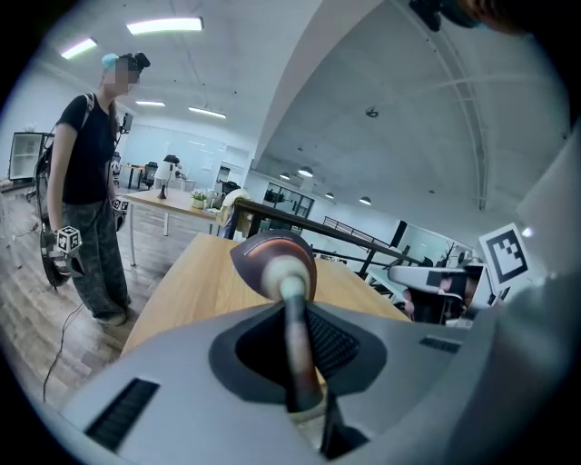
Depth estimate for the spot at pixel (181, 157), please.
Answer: 3622 millimeters.
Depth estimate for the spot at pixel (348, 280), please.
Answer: 884 millimeters.
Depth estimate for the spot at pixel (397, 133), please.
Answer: 2102 millimeters.
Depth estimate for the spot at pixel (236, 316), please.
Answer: 74 millimeters.
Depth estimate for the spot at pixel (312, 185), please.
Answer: 6112 millimeters.
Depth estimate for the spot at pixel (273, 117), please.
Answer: 1573 millimeters.
